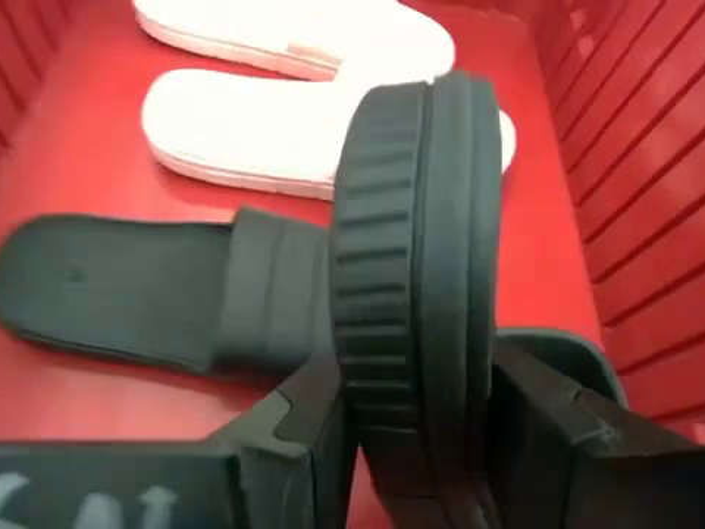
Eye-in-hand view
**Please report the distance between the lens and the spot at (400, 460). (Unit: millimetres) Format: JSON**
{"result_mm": 85}

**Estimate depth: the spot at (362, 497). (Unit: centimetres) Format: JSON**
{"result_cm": 23.9}

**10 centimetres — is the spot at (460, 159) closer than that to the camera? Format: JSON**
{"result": true}

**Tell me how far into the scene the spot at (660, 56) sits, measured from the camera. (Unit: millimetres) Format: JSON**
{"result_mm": 269}

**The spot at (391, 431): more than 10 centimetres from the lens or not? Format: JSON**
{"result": false}

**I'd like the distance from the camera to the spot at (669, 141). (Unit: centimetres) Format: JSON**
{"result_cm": 25.8}

